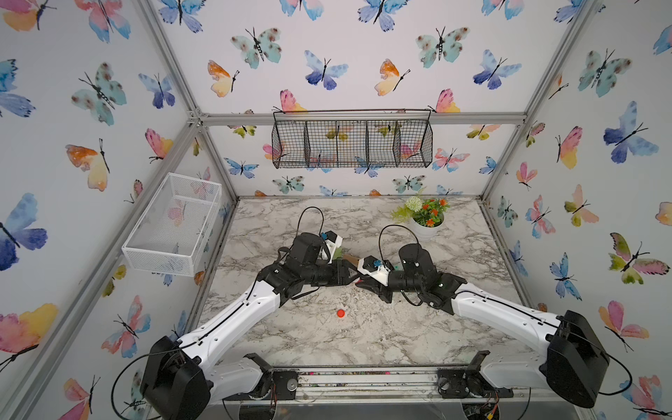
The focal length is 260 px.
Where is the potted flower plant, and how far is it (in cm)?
(424, 216), 99.5 cm
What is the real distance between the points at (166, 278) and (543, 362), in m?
1.005
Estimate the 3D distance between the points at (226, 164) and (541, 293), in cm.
131.1
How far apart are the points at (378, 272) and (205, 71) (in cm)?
82.7
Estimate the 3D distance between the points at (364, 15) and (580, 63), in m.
0.626
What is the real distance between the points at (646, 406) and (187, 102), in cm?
148.2
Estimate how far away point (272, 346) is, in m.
0.827
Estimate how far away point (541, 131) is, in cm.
91.3
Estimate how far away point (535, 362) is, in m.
0.510
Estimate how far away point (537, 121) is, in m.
0.938
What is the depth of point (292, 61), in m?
0.832
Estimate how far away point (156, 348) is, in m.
0.410
